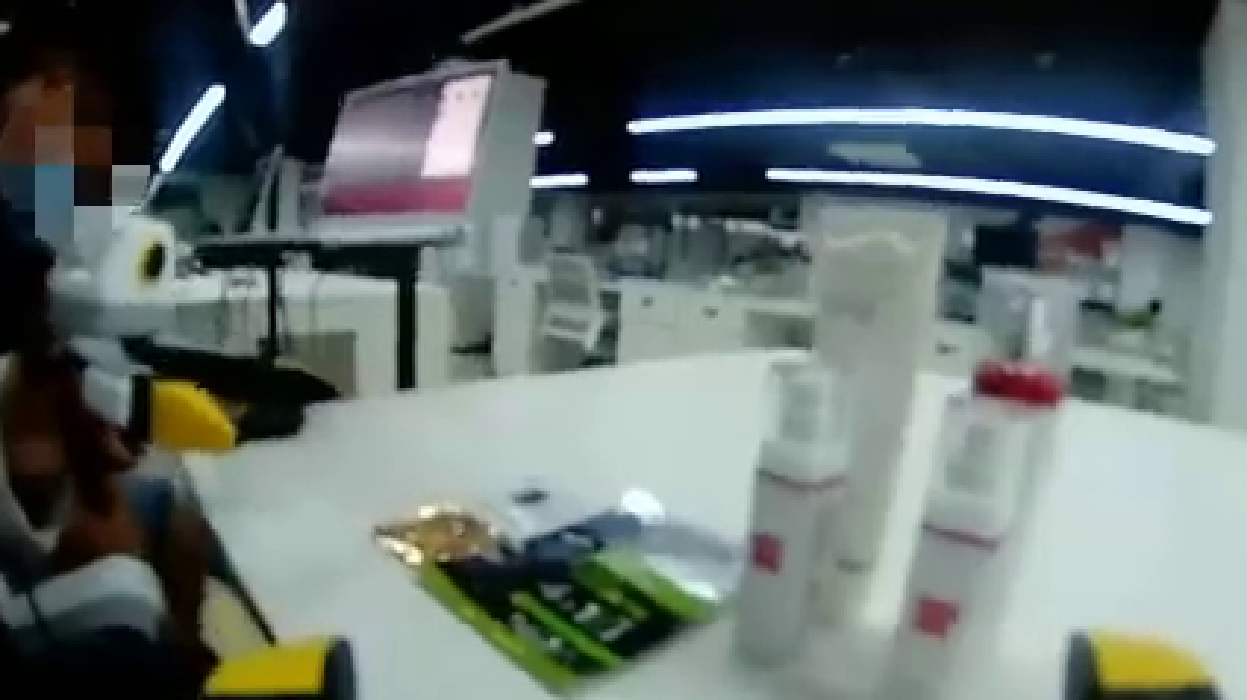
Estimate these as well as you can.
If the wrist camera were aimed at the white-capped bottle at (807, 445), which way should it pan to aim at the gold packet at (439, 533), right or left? left
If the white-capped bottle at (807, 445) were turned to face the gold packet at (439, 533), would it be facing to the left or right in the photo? left
